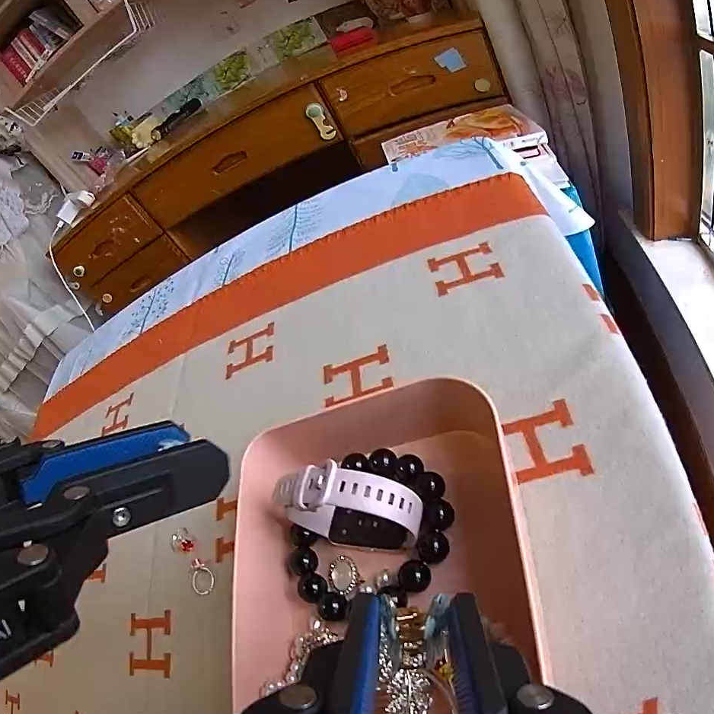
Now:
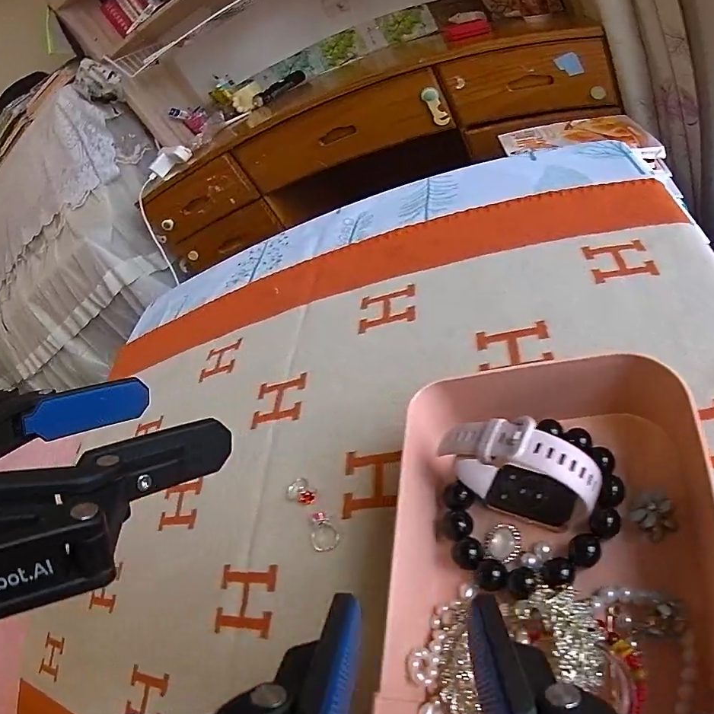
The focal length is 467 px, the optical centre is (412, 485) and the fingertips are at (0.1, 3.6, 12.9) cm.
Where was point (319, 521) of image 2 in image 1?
[198, 566]
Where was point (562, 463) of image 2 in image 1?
[379, 497]
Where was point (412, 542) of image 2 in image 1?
[254, 585]
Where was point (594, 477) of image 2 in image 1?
[414, 505]
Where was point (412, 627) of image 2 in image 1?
[265, 663]
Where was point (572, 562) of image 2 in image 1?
[401, 589]
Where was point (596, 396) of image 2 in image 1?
[416, 422]
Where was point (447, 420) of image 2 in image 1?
[281, 466]
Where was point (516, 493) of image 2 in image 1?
[354, 526]
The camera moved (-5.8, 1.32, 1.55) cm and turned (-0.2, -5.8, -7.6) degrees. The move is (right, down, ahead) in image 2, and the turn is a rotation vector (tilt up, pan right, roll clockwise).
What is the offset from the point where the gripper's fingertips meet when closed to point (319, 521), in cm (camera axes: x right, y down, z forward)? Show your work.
Match in image 1: (198, 566)
Lens distortion: too large to triangulate
Depth ≈ 26.6 cm
Right of the camera = (x − centre x) × depth ÷ focal length = (319 − 412) × 26.6 ÷ 467 = -5.3 cm
Down from the camera = (y − centre y) × depth ÷ focal length = (521 − 485) × 26.6 ÷ 467 = 2.1 cm
From the fingertips = (right, down, depth) − fingertips = (-5.3, 2.1, 26.6) − (0.1, 3.6, 12.9) = (-5.4, -1.5, 13.7) cm
Between the fingers? no
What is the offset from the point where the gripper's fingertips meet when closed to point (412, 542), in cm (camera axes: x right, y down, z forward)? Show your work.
Match in image 1: (254, 585)
Lens distortion: too large to triangulate
Depth ≈ 19.8 cm
Right of the camera = (x − centre x) × depth ÷ focal length = (412 − 412) × 19.8 ÷ 467 = 0.0 cm
Down from the camera = (y − centre y) × depth ÷ focal length = (542 − 485) × 19.8 ÷ 467 = 2.4 cm
From the fingertips = (right, down, depth) − fingertips = (0.0, 2.4, 19.8) − (0.1, 3.6, 12.9) = (-0.1, -1.2, 6.9) cm
Between the fingers? no
